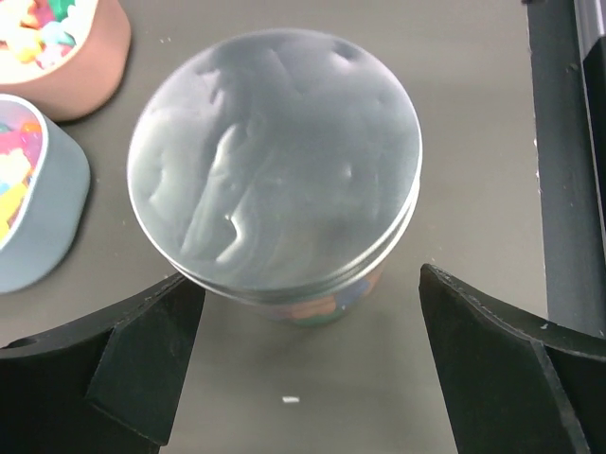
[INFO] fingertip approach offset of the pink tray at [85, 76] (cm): 12.5
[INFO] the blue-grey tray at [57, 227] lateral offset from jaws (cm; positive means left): 13.5
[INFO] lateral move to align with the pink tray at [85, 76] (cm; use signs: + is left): 13.3
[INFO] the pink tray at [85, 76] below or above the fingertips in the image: above
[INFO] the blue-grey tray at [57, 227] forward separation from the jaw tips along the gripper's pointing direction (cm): 4.3
